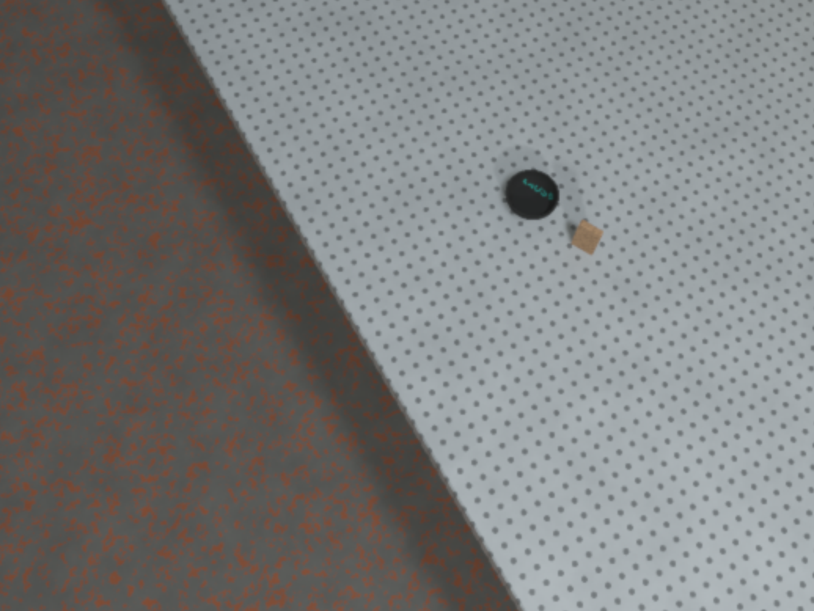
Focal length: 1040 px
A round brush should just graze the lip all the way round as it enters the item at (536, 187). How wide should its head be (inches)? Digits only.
2
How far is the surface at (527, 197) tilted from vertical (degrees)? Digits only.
90
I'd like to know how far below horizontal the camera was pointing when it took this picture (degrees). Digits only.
70
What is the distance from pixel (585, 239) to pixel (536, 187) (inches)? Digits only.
4
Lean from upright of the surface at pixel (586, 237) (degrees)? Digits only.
1
